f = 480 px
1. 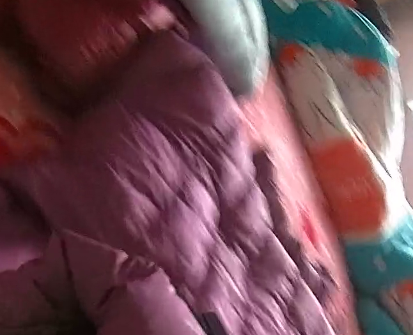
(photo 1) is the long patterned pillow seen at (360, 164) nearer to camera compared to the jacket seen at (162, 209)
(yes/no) No.
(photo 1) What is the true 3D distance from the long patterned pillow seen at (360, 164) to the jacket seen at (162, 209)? 0.804 metres.
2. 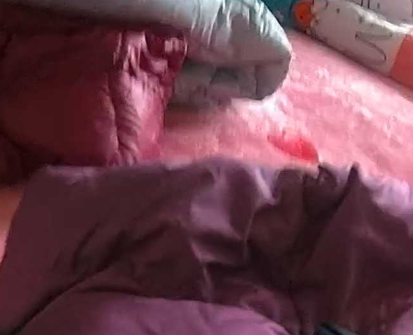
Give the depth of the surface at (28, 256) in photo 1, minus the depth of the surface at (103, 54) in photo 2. -0.068 metres.
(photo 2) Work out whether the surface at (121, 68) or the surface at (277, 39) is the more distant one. The surface at (277, 39).
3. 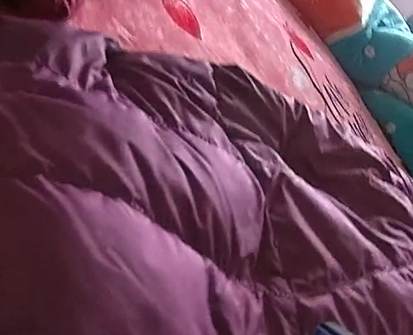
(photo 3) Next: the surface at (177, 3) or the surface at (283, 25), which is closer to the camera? The surface at (177, 3).
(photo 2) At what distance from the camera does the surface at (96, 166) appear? 0.231 metres.
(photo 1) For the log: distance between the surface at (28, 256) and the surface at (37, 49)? 0.117 metres.
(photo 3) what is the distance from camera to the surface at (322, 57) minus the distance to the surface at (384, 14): -0.239 metres.
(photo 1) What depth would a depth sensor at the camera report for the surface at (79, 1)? 0.242 metres.
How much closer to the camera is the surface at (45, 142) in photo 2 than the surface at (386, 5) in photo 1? 2.212 metres.
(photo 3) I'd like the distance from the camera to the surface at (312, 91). 0.578 metres.
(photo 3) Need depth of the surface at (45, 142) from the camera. 0.121 metres.
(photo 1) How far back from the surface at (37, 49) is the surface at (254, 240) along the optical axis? 0.092 metres.
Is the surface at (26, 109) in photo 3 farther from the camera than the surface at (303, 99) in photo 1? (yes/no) No.
